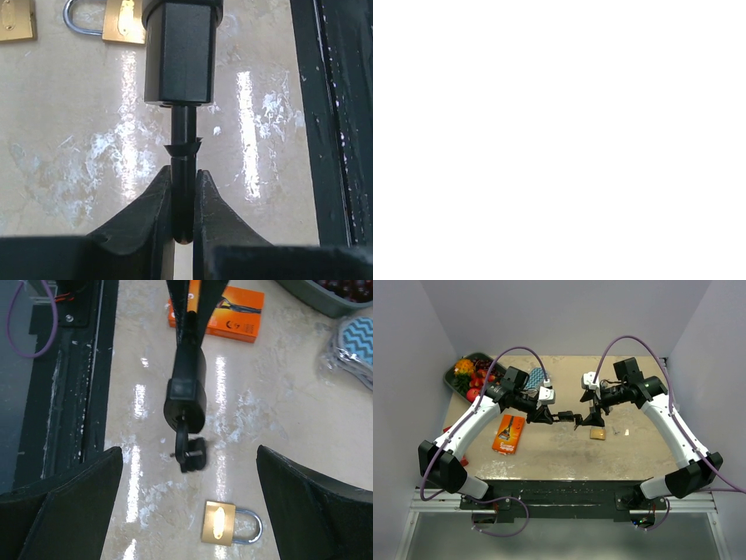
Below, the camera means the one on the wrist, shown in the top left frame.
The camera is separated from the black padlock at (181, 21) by 100mm.
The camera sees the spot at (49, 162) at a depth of 363mm.
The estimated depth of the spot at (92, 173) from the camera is 363mm.
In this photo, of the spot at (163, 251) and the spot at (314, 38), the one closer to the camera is the spot at (163, 251).
